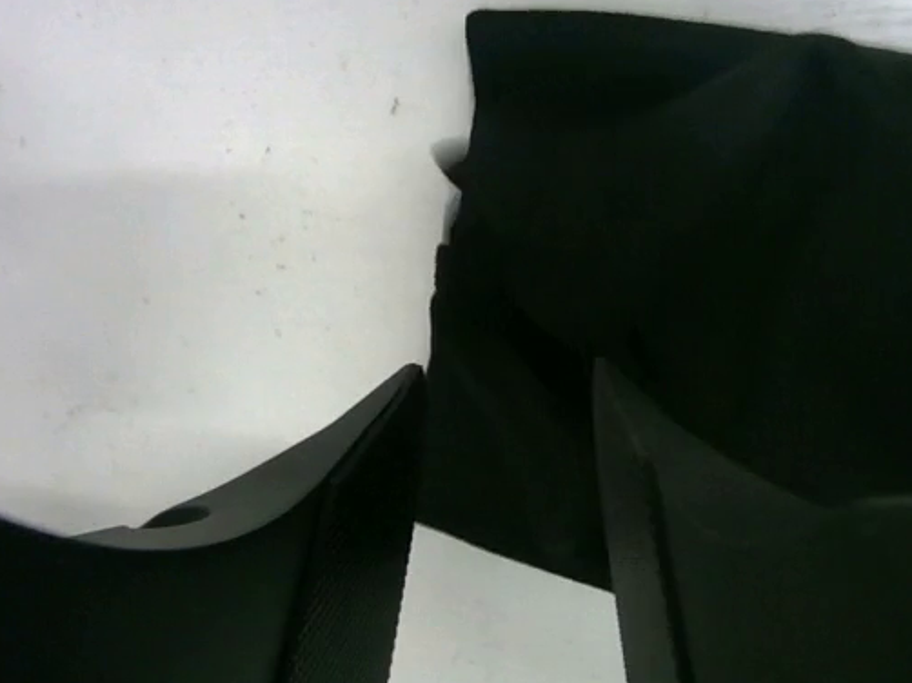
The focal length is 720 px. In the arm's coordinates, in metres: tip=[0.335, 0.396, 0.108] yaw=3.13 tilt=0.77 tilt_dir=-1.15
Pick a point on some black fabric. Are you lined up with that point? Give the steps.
Black fabric: pixel (838, 246)
Spot straight below the gripper: (605, 308)
Offset right in the image ≈ 0.063 m
Offset up in the image ≈ 0.020 m
Image right, in the arm's axes = (cos(yaw), sin(yaw)) = (cos(3.13), sin(3.13)) = (-1.000, 0.012)
Image up, in the arm's axes = (-sin(yaw), cos(yaw)) = (-0.012, -1.000)
Move = offset right * image right + offset up * image up = 0.063 * (-1.000, 0.012) + 0.020 * (-0.012, -1.000) = (-0.063, -0.019) m
Target = tip + move = (0.335, 0.396) + (-0.063, -0.019) = (0.272, 0.377) m
Distance to move = sqrt((-0.063)^2 + (-0.019)^2) = 0.066 m
Lined up (within 0.02 m)? 0.066 >= 0.02, so no
